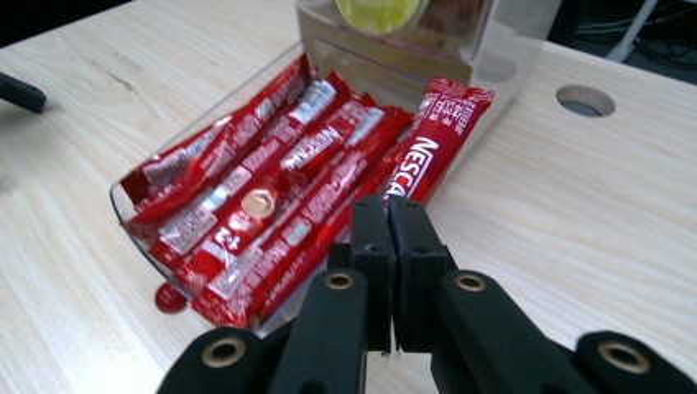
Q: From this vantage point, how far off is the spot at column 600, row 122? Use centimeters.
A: about 30.3 centimeters
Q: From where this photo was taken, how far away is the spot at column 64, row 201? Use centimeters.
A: about 26.6 centimeters
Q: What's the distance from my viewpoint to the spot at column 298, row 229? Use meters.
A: about 0.163 meters
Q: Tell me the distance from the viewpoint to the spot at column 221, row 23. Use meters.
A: about 0.440 meters
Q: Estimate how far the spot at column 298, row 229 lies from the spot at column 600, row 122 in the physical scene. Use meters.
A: about 0.287 meters
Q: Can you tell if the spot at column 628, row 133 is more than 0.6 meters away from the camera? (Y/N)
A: N
